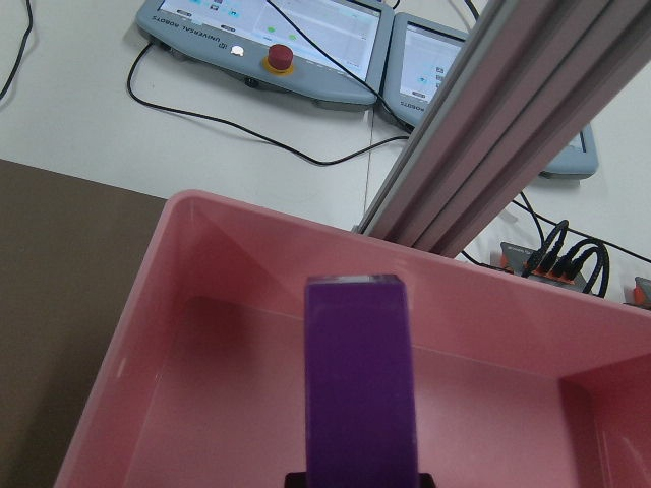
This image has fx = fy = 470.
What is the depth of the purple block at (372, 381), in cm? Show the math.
Real size ≈ 3.0 cm
Edge pixels: (306, 383), (412, 381)
Apparent size = sqrt((412 - 306)^2 + (383 - 381)^2) = 106 px
Depth = focal length * real size / apparent size = 470 * 3.0 / 106 = 13.3 cm
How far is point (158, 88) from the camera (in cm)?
54.2
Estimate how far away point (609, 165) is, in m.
0.684
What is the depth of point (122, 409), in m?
0.213
